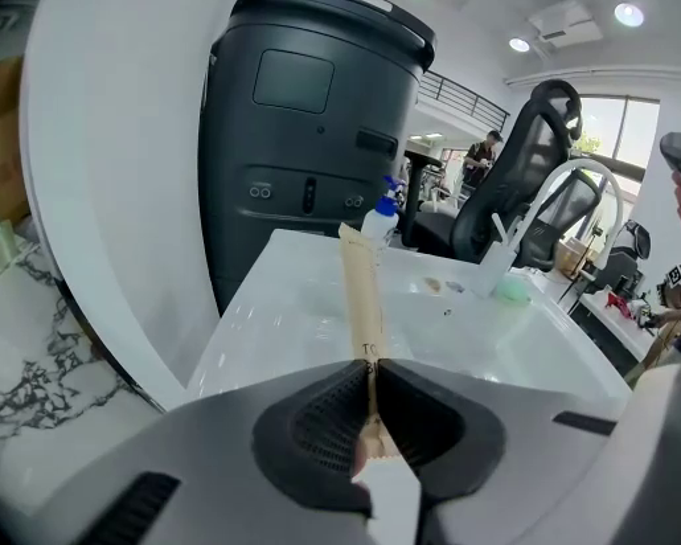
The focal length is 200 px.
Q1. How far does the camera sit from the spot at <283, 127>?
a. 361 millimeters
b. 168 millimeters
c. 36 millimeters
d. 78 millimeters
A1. a

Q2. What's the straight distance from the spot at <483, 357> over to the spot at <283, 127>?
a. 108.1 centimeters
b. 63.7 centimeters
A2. b

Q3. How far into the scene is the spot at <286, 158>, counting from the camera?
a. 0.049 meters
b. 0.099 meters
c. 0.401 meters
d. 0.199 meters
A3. c

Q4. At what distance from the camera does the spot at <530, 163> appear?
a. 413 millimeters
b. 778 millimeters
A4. a

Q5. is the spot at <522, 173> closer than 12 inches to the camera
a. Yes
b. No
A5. b

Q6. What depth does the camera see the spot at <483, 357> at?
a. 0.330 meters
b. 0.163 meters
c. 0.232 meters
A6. a

